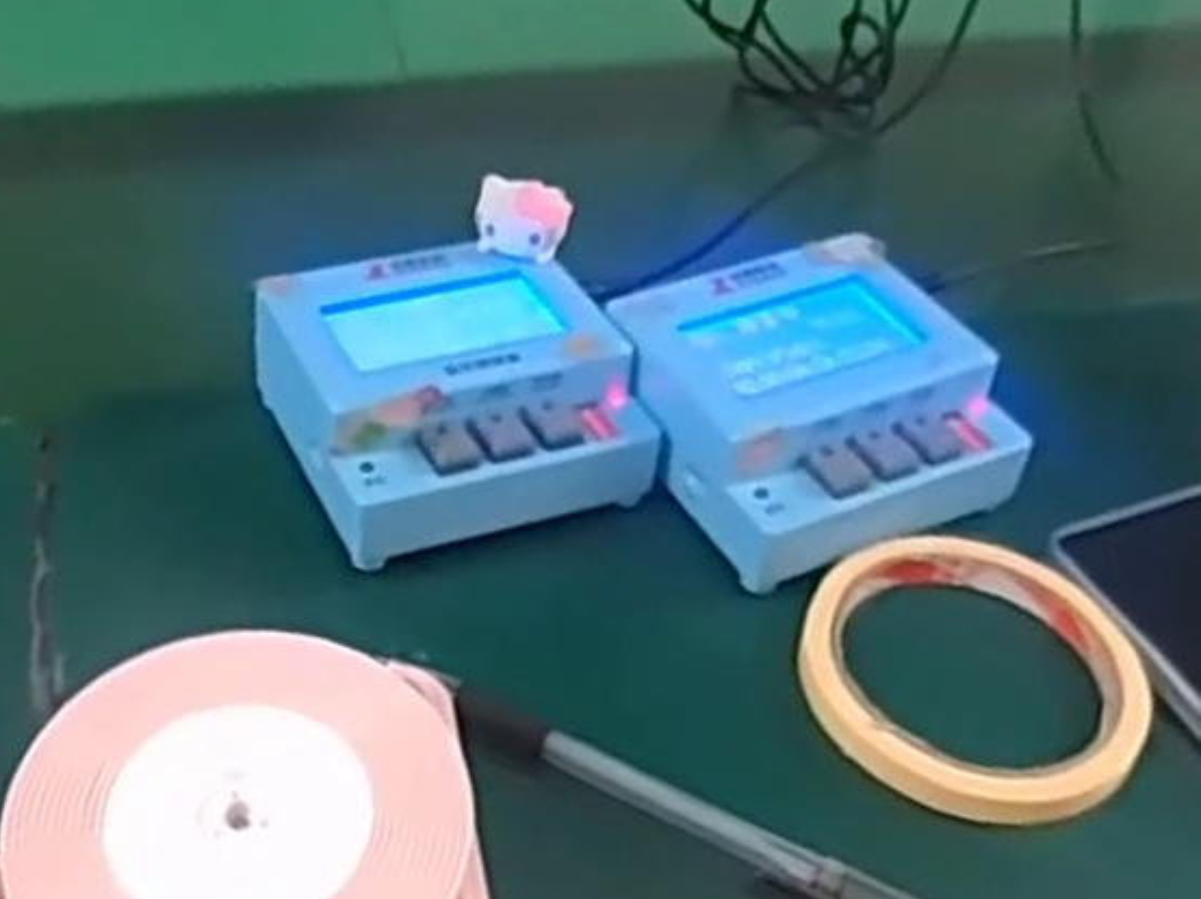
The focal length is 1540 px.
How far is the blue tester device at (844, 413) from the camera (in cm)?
49.4
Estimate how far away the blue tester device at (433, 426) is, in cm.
49.1
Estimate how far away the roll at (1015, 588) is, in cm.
43.7
